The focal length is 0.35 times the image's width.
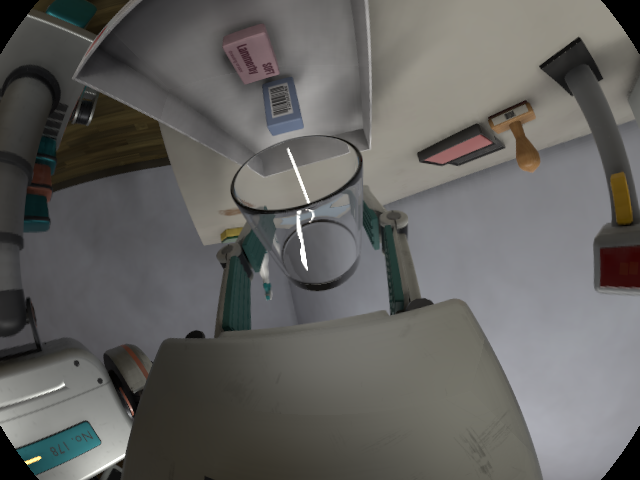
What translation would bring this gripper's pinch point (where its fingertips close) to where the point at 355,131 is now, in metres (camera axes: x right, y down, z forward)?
(0.043, -0.092, 0.033)

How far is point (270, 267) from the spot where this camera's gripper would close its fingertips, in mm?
1748

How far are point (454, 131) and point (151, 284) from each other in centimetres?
194.7

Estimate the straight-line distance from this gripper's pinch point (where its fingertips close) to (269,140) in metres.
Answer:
0.09

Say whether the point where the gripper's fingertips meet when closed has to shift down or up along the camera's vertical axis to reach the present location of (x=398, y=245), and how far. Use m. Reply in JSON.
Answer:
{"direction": "down", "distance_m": 0.020}

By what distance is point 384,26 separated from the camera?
79 mm

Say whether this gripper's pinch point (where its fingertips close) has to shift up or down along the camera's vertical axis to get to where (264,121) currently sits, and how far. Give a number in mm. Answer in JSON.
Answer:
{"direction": "up", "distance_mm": 79}

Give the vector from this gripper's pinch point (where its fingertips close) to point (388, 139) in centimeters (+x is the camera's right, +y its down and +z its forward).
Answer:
(8.9, -10.3, 6.8)

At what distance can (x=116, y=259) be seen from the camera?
124.9 cm

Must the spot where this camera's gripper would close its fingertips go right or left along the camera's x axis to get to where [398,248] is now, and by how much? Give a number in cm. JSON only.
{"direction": "right", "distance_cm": 4.4}

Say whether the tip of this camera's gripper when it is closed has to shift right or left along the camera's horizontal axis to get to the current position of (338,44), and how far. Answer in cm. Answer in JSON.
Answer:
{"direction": "right", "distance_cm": 1.7}

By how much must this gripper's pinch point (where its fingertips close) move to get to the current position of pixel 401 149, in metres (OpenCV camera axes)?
(0.119, -0.108, 0.105)

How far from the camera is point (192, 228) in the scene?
1590 millimetres

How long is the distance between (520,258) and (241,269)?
591 mm

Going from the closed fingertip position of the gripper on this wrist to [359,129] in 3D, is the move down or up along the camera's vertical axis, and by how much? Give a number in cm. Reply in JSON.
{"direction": "up", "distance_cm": 9.4}

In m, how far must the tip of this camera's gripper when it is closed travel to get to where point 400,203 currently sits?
0.63

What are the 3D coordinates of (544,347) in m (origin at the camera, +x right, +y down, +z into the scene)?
(0.566, 0.271, 0.306)

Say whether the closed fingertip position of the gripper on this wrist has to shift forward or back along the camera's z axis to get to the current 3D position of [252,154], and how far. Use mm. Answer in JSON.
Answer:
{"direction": "forward", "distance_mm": 35}

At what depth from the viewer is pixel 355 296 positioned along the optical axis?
104.5cm

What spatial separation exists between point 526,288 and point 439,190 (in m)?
0.37
